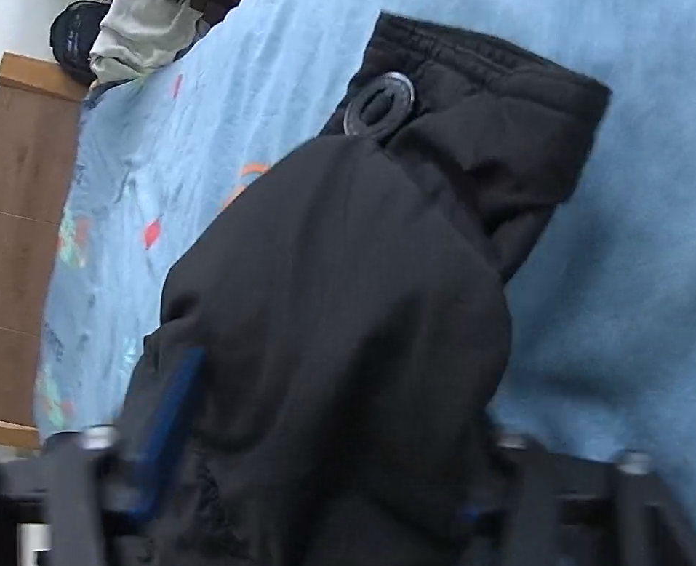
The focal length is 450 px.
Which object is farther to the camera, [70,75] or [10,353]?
[10,353]

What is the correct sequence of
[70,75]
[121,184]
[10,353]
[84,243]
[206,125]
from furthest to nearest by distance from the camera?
[10,353] → [70,75] → [84,243] → [121,184] → [206,125]

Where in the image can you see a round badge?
(379, 102)

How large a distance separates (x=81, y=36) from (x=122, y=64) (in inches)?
10.09

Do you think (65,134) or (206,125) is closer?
(206,125)

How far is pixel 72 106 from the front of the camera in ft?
4.003

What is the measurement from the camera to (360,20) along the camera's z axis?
15.5cm

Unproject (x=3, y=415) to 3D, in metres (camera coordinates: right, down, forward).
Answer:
(-1.370, 0.593, 1.362)

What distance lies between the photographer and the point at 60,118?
121.1 cm

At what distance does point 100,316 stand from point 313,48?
587 millimetres

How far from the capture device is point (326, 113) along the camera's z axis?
0.539ft

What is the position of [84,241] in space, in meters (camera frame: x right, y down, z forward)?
(-0.644, -0.090, 0.955)

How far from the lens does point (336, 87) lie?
0.161m

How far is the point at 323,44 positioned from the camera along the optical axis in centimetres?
17.6

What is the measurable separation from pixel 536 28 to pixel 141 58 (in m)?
1.247

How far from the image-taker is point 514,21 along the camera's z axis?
0.306 ft

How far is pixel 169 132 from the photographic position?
1.396ft

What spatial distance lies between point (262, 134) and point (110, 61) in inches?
45.87
